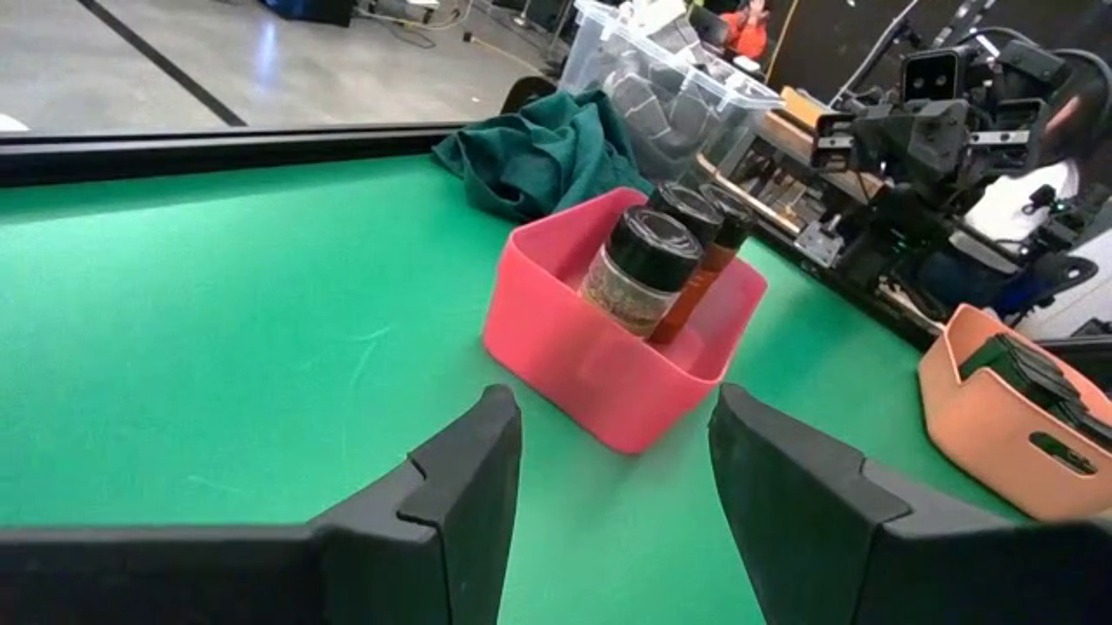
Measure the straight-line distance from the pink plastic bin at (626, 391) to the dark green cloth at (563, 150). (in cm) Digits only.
27.3
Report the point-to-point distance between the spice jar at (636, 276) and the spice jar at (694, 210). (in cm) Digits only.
8.7
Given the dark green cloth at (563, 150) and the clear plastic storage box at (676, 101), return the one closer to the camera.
dark green cloth
